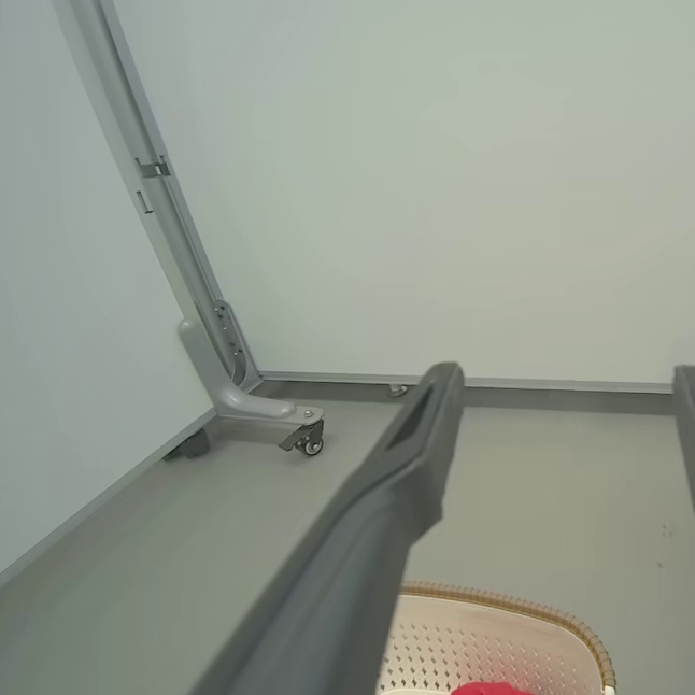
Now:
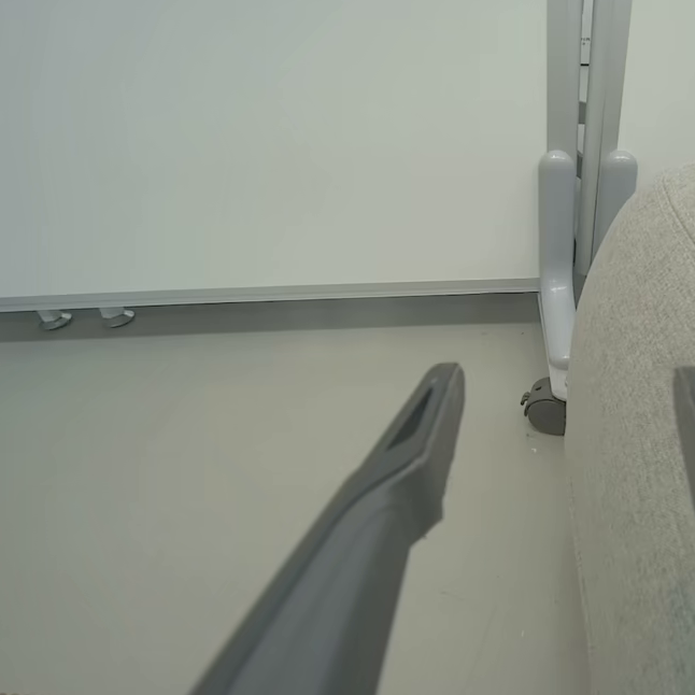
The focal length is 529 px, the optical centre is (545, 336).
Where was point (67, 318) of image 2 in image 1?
[404, 390]
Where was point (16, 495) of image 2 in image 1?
hidden
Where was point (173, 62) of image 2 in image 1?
[516, 242]
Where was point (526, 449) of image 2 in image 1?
out of view
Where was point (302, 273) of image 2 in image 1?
[567, 371]
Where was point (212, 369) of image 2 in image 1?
[500, 433]
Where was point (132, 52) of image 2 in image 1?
[494, 236]
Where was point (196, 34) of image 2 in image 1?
[533, 227]
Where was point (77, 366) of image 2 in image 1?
hidden
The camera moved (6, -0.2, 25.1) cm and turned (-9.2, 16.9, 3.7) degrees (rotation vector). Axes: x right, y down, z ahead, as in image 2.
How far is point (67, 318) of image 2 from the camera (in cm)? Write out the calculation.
Match in image 1: (404, 390)
Lens distortion: too large to triangulate
Depth by eye ~ 69.6 cm
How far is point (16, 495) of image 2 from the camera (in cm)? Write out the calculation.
Match in image 1: hidden, so can't triangulate
Depth by eye ~ 48.8 cm
